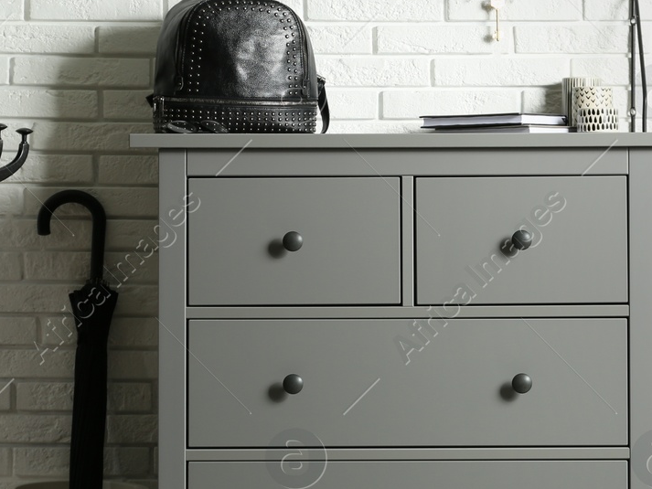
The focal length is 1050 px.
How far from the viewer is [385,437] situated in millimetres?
2053

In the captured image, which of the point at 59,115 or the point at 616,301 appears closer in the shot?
the point at 616,301

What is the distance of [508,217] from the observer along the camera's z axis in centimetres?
204

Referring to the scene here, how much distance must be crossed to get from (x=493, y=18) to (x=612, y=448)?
3.68ft

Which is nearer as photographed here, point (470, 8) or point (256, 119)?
point (256, 119)

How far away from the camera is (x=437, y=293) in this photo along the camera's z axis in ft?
6.73

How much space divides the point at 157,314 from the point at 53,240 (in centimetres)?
39

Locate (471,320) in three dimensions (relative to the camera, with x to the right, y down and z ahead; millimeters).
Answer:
(285, 149, 2043)

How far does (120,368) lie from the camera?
2.66 meters

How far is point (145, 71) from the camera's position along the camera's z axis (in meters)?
2.67

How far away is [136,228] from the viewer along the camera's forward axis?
8.74 feet

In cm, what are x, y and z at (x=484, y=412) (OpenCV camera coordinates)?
(31, 33, 203)

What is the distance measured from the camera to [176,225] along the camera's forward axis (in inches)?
83.2

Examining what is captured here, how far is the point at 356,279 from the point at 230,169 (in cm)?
33

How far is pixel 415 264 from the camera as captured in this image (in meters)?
2.06

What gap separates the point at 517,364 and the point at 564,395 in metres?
0.11

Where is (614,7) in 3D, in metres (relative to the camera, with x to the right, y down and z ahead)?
(0.71, -0.58, 2.52)

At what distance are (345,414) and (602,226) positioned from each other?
626mm

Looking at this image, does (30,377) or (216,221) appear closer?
(216,221)

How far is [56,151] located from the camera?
270 centimetres

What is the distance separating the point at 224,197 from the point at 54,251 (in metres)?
0.75
